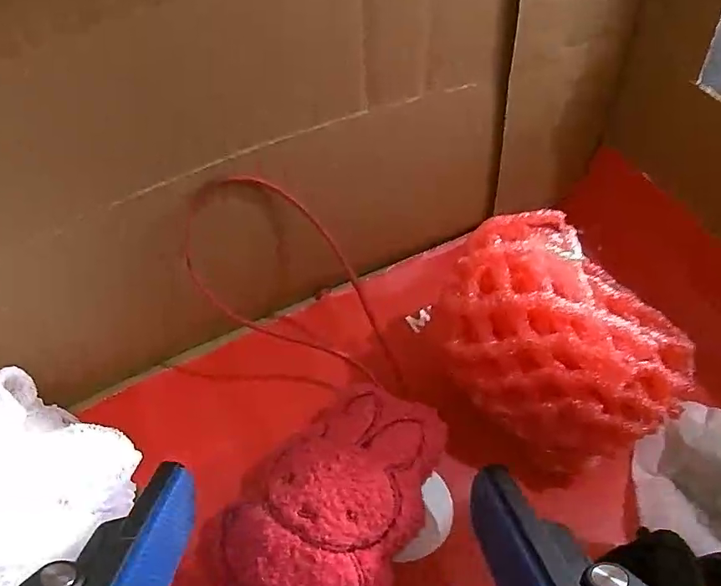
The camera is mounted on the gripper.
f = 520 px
The distance from the camera to the point at x=420, y=249 is 19 centimetres.
How much farther the point at x=667, y=295 is than the point at x=173, y=526 from the camera: 8 centimetres.
Seen from the camera, the point at x=69, y=466 lies at a depth of 10 centimetres.
When the point at x=289, y=39 and the point at x=135, y=26 are compared by distance to the camera, the closer is the point at x=135, y=26.
The 3D distance between the point at x=667, y=295 and the point at x=125, y=150 comes to 19 centimetres.
The z-distance from the camera to the point at x=125, y=150 is 11 centimetres.
